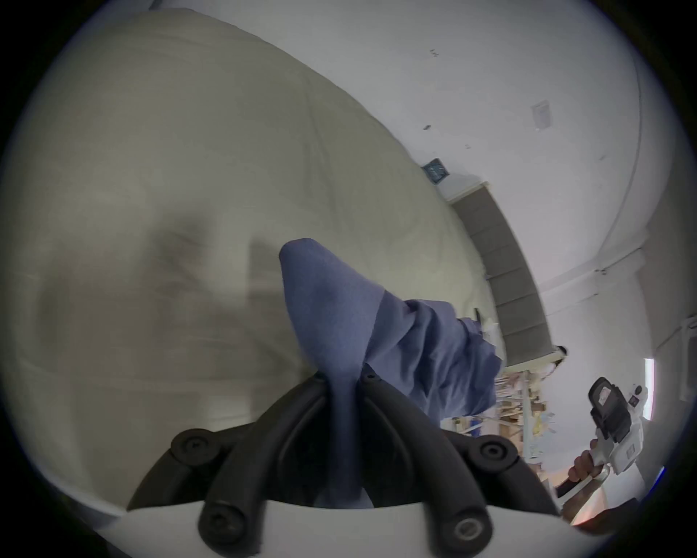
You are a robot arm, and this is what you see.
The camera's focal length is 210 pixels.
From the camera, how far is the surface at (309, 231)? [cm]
Roughly 18.9 cm.

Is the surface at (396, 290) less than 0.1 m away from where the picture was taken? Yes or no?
no

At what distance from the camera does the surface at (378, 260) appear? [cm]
I'd say 26.0 cm.

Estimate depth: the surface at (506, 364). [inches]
That's 31.4 in.

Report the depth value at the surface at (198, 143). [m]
Looks like 0.122 m.

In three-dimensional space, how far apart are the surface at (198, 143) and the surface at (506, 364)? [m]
approx 1.284 m

